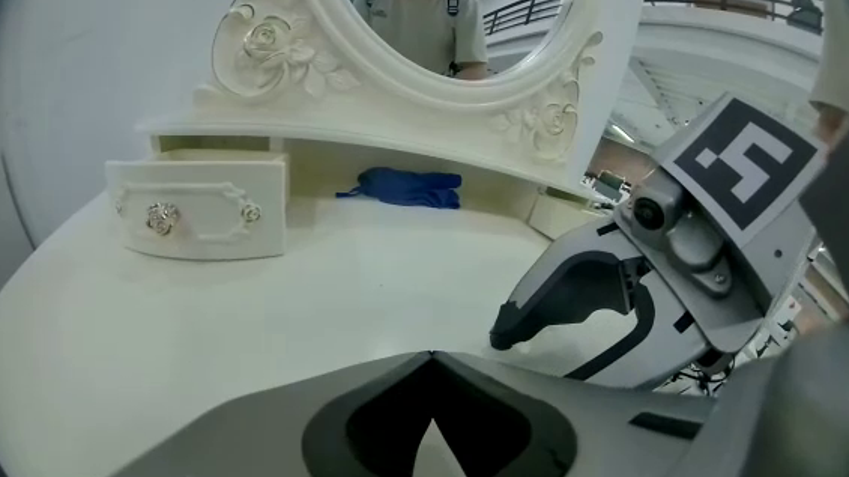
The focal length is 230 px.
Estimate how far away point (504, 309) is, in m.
0.14
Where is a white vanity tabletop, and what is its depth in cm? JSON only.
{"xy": [253, 321], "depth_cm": 11.4}
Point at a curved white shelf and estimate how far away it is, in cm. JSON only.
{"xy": [359, 139], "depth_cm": 22.3}
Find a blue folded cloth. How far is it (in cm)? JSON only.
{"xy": [400, 187], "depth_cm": 32.0}
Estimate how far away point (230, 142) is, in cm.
18.8
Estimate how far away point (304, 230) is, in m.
0.20
